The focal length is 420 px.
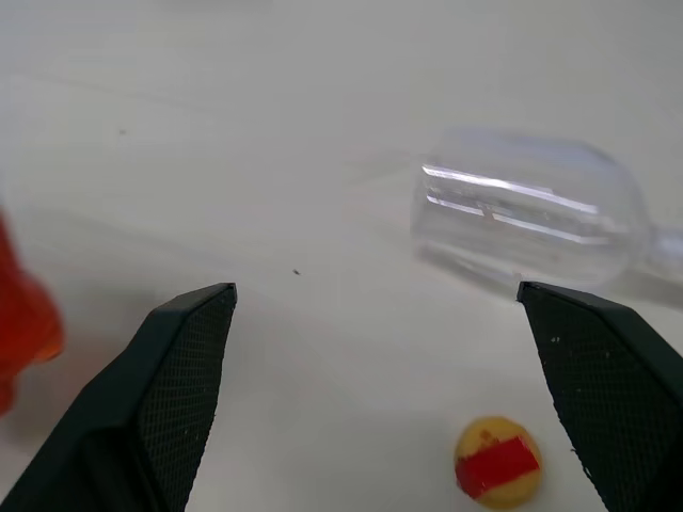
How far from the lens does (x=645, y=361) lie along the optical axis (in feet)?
0.209

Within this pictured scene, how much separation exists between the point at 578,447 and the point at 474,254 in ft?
0.482

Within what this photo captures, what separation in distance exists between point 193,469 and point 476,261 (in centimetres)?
17.6

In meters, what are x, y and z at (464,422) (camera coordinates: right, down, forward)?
(0.048, 0.064, 0.162)

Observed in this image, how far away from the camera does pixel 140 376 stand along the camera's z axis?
0.061m

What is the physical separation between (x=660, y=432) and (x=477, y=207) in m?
0.184

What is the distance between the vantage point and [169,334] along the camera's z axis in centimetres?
6.9

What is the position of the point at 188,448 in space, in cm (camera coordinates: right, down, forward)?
(-2.6, 3.3, 7.1)

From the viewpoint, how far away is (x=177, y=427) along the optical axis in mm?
67

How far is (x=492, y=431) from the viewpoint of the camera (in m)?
0.159

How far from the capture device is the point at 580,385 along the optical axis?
0.259ft

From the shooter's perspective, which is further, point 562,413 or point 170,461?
point 562,413

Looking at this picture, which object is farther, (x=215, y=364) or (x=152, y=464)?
(x=215, y=364)

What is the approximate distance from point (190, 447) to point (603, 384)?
72 millimetres

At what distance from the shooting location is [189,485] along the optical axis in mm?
71

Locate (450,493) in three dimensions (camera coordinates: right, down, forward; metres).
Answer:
(0.040, 0.085, 0.150)

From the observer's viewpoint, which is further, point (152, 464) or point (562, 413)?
point (562, 413)

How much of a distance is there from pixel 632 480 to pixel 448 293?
0.470ft

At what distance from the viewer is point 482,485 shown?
0.149m

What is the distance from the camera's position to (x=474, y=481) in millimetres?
150
